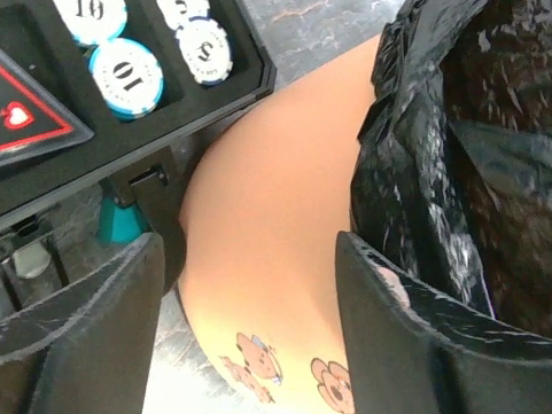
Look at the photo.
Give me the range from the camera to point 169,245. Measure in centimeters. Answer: 25.3 centimeters.
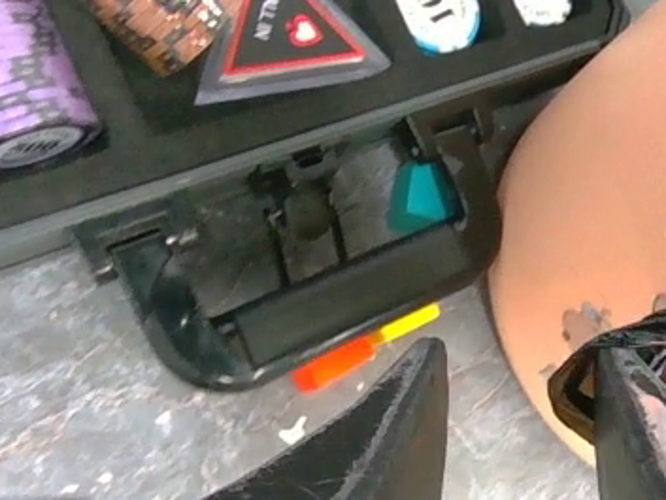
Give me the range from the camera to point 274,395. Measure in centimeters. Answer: 32.1 centimeters.
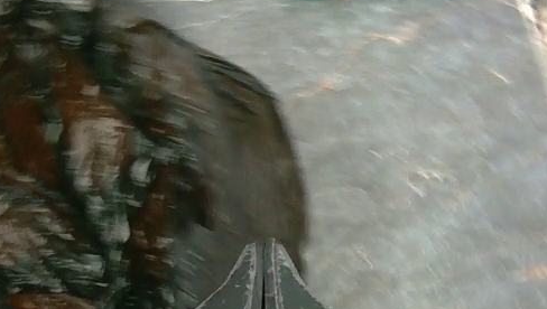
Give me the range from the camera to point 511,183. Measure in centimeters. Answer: 46.0 centimeters.
